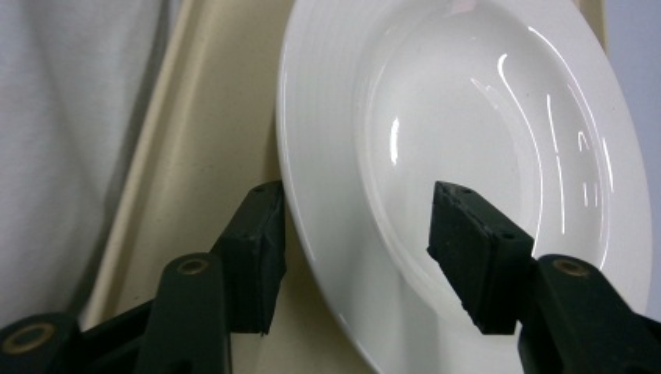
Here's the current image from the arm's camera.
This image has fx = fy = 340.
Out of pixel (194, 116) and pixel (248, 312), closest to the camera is pixel (248, 312).
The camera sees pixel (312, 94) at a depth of 4.4in.
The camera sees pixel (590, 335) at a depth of 2.0in.
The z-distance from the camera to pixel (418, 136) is 6.1in.
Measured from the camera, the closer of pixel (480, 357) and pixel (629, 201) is pixel (480, 357).
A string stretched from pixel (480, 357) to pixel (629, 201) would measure 5.5in.
